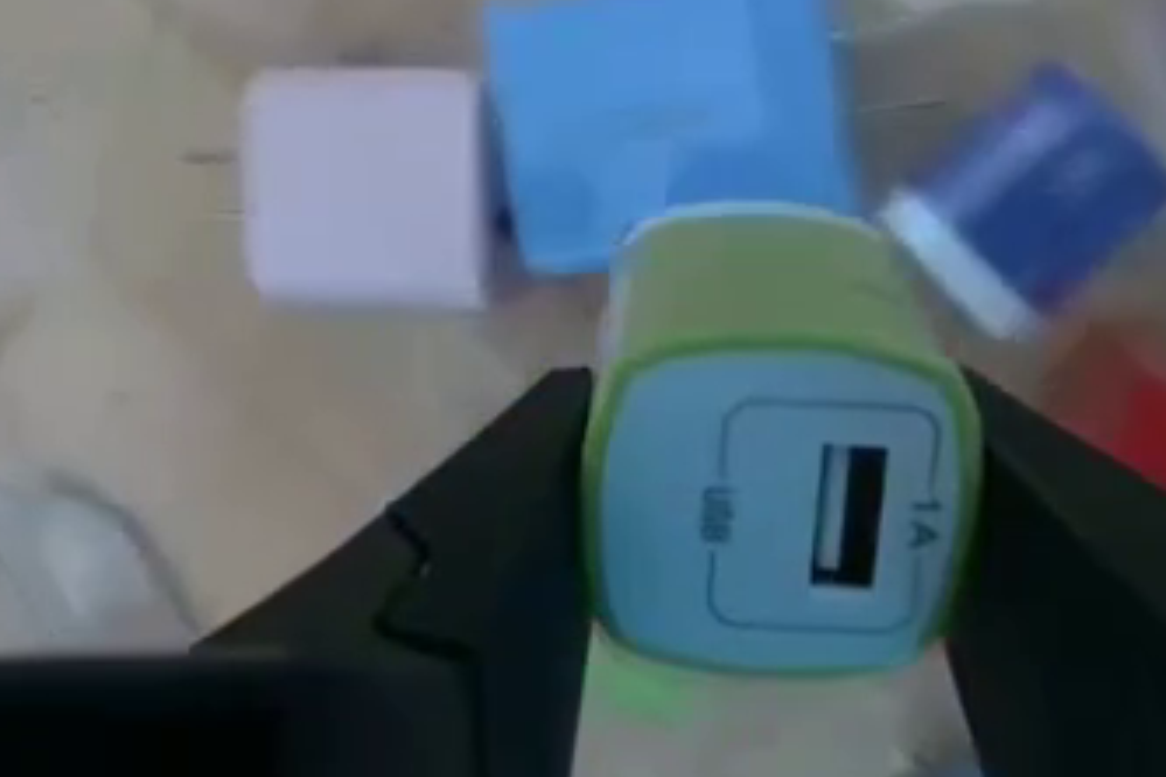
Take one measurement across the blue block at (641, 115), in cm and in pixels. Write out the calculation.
Actual size ≈ 5.6 cm
Endpoints: (495, 147), (840, 72)
Size in pixels = sqrt((840 - 495)^2 + (147 - 72)^2) = 353 px
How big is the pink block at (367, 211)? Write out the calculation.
Actual size ≈ 4.1 cm
Endpoints: (367, 68), (367, 306)
Size in pixels = 306 - 68 = 238 px
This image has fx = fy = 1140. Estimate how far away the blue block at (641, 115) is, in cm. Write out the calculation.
Distance = focal length * actual size / size in pixels = 1140 * 5.6 / 353 = 18.1 cm
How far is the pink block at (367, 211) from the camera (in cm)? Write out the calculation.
Distance = focal length * actual size / size in pixels = 1140 * 4.1 / 238 = 19.6 cm
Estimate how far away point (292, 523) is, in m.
0.24
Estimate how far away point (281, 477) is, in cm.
23.9
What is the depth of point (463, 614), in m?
0.06
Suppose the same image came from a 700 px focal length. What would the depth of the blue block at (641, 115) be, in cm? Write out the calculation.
Distance = focal length * actual size / size in pixels = 700 * 5.6 / 353 = 11.1 cm
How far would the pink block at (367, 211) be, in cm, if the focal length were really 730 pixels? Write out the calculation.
Distance = focal length * actual size / size in pixels = 730 * 4.1 / 238 = 12.6 cm
